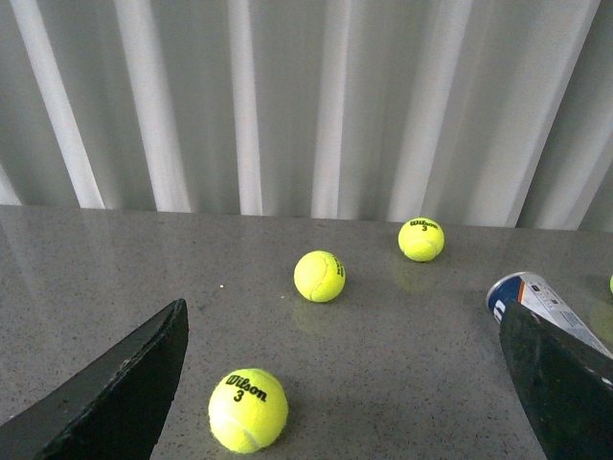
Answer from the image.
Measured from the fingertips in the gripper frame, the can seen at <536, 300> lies 22.9 cm to the right, 18.4 cm down and 22.8 cm forward.
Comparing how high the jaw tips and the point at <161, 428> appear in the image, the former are higher.
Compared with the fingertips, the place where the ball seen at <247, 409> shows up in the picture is lower.
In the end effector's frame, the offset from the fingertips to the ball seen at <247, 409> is 5.6 cm to the left, 20.9 cm down and 12.1 cm forward.
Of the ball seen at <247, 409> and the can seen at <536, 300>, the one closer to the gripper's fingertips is the ball.
